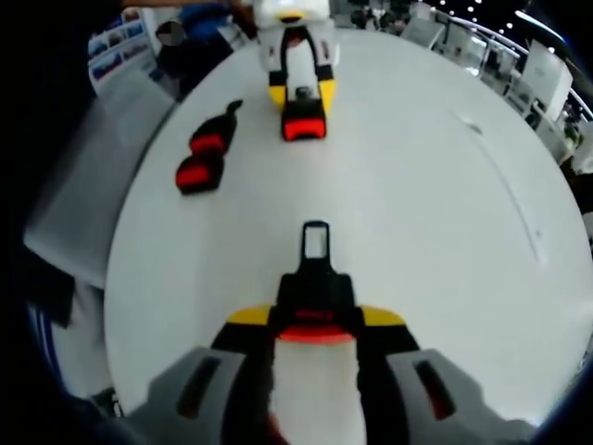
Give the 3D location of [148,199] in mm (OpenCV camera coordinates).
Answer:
(-215, -34, 205)

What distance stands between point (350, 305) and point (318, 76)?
244 mm

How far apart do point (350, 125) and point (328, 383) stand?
279mm

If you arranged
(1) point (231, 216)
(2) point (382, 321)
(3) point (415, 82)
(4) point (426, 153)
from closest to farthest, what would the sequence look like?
(2) point (382, 321)
(1) point (231, 216)
(4) point (426, 153)
(3) point (415, 82)

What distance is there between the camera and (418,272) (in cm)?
14.0

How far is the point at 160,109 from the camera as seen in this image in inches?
12.07

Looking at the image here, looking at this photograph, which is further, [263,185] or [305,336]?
[263,185]

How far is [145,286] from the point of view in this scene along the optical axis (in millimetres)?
149

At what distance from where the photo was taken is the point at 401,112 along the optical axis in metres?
0.248

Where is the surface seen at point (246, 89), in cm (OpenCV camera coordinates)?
(-12.2, -28.2, 32.5)

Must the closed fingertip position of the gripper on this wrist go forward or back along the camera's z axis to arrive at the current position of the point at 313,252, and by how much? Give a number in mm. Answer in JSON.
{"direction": "forward", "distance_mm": 31}

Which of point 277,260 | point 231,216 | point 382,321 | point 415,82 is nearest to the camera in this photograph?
point 382,321

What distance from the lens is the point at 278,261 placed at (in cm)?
15.5

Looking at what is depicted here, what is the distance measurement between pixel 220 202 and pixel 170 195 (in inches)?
3.25

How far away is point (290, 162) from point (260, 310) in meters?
0.156

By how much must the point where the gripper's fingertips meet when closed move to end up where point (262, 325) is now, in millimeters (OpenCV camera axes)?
(-24, -14, -43)

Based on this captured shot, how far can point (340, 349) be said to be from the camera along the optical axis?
0.120 metres

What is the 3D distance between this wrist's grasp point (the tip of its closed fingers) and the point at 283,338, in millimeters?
27

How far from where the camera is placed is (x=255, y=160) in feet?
0.695

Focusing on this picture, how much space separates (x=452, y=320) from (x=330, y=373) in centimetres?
11.0

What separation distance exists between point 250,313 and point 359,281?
8.6 centimetres

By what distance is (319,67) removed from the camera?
7.13 inches

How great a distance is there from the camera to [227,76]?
0.406 metres

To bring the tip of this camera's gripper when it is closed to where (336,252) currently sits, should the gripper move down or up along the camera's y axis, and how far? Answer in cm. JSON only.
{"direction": "up", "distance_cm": 3.9}

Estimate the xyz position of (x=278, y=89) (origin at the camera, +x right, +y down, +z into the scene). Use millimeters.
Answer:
(-34, -169, 202)

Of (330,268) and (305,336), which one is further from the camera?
(330,268)

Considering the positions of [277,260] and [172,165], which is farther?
[172,165]
